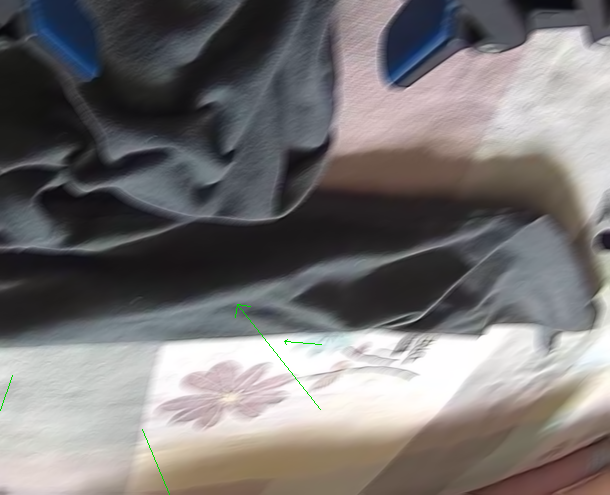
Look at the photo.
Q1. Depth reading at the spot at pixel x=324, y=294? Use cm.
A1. around 34.1cm

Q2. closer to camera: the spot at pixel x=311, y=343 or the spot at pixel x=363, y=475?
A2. the spot at pixel x=311, y=343

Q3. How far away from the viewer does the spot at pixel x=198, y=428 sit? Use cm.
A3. around 48.3cm

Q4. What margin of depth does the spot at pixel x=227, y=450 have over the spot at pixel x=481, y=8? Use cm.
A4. around 45.4cm

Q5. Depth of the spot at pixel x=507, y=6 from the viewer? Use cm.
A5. around 7.7cm

